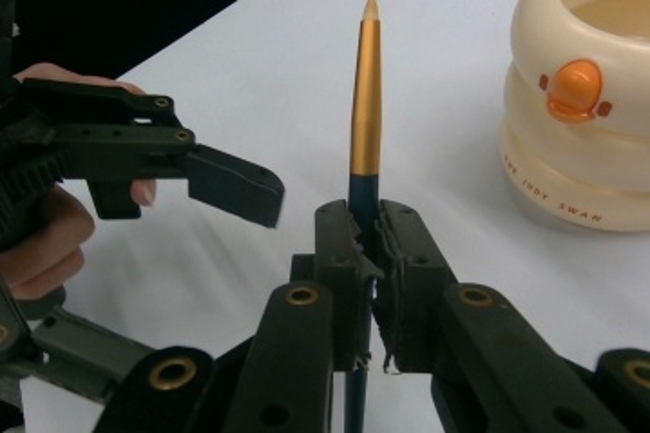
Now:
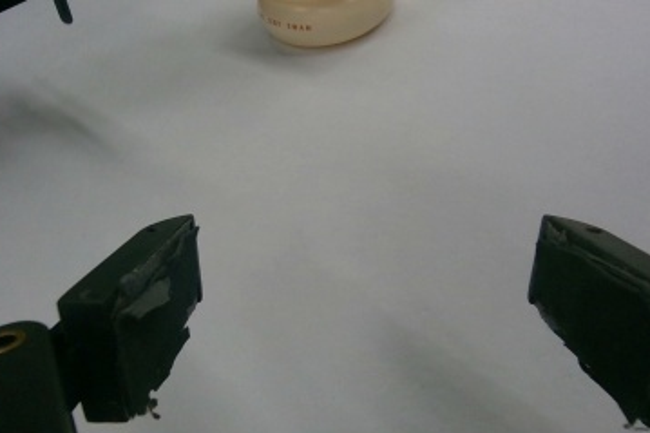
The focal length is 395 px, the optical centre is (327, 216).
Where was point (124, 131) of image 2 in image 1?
hidden
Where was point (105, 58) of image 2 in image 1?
[280, 161]
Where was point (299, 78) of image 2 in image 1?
[564, 282]
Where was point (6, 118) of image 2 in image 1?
[176, 240]
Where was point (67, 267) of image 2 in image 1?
out of view
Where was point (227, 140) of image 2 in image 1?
hidden
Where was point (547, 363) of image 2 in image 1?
out of view
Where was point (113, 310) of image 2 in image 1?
on the gripper
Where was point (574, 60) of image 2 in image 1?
out of view
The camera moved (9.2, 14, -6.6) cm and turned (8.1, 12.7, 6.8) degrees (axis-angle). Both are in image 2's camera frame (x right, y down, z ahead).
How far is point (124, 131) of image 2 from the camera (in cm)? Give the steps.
Match in image 1: hidden, so can't triangulate
Depth: about 26.2 cm
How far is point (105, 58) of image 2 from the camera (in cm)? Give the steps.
Match in image 1: (280, 161)
Lens distortion: small
Without the rotation = (280, 161) rotated by (-8.1, -12.7, -6.8) degrees = (185, 227)
Disparity in y = 227 - 58 = 169 px
Pixels from centre = 227 - 216 = 11 px
Depth = (focal length * move down - pixels from centre * move ahead) / disparity = (395 * 14 - 11 * (-6.6)) / 169 = (5530 - (-72.6)) / 169 = 5602.6 / 169 = 33.2 cm
